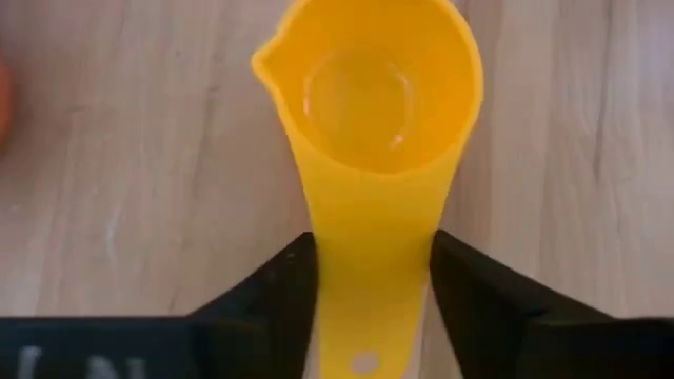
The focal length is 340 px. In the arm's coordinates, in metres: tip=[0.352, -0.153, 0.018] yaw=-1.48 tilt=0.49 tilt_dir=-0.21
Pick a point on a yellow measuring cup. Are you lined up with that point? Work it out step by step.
Yellow measuring cup: at (369, 67)
Going straight down, the gripper lands at: (371, 252)
Offset right in the picture ≈ 0.002 m
Offset up in the picture ≈ 0.067 m
Picture right, in the arm's axes = (cos(yaw), sin(yaw)) = (cos(-1.48), sin(-1.48)) = (0.091, -0.996)
Picture up, in the arm's axes = (-sin(yaw), cos(yaw)) = (0.996, 0.091)
Move = offset right * picture right + offset up * picture up = 0.002 * (0.091, -0.996) + 0.067 * (0.996, 0.091) = (0.067, 0.004) m
Target = tip + move = (0.352, -0.153) + (0.067, 0.004) = (0.419, -0.149) m
Distance to move = sqrt(0.067^2 + 0.004^2) = 0.067 m
Lined up (within 0.02 m)? 0.067 >= 0.02, so no
